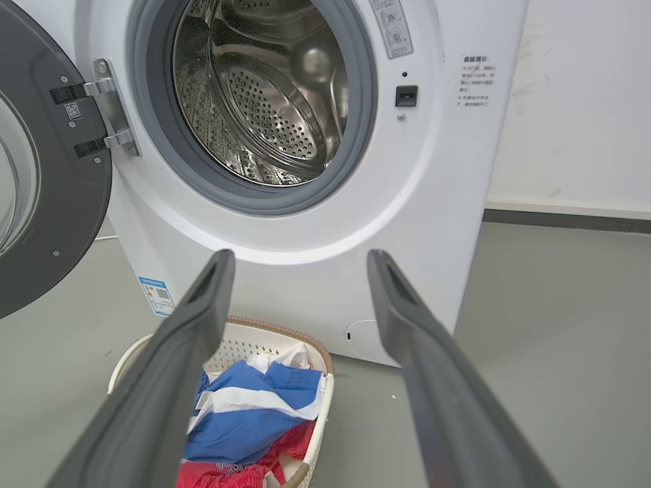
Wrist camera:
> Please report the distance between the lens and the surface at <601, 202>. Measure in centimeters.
Close to 93.7 cm.
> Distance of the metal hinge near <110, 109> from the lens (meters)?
The depth is 0.459 m.
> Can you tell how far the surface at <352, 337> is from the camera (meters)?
I'd say 0.593 m.
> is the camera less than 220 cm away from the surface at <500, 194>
yes
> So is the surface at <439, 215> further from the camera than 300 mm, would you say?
yes
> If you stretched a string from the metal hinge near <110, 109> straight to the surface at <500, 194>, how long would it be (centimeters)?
Looks like 97.4 cm.
